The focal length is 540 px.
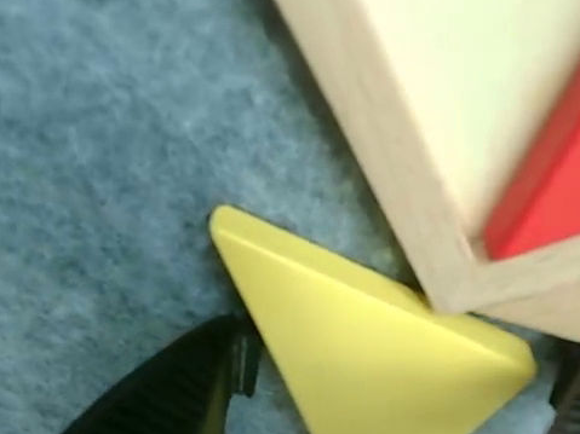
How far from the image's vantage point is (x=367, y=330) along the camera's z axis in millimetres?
101

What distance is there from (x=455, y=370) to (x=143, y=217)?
6.6cm

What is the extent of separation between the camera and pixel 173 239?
106mm

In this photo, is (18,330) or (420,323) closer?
(420,323)

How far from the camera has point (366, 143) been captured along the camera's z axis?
0.079 m

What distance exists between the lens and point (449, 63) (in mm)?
77

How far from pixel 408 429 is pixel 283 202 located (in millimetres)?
57

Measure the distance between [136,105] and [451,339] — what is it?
69 millimetres

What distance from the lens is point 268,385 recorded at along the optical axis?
0.417 feet

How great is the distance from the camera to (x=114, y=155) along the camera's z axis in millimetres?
96

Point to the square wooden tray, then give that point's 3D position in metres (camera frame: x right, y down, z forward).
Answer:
[374, 177], at (0.013, -0.006, 0.082)

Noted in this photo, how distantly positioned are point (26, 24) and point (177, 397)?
6.3 centimetres

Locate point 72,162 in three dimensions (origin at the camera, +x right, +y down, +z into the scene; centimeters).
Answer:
(-3.9, -1.0, 9.8)

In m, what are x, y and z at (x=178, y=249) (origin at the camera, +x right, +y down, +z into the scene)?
(-0.022, 0.006, 0.107)

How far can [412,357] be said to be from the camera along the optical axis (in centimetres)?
10.4

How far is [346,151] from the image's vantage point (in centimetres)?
9.0

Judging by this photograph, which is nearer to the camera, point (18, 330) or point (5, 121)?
point (5, 121)

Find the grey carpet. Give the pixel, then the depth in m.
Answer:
(46, 122), 0.094 m

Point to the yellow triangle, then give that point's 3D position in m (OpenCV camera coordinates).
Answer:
(367, 359), at (0.015, 0.028, 0.106)
